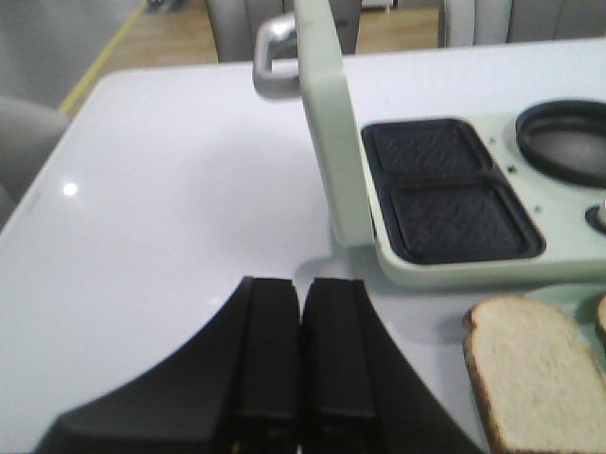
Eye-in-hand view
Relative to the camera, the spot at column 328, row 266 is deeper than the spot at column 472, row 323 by 0.104 meters.
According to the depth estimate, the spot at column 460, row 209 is 0.466 meters from the camera.
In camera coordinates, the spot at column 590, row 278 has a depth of 0.433 meters.
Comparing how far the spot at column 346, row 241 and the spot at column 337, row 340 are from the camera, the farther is the spot at column 346, row 241.
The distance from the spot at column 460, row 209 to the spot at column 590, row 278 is 0.129 meters.
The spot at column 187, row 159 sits 0.653 meters from the camera.
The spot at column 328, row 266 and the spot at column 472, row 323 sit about 0.158 meters from each other.
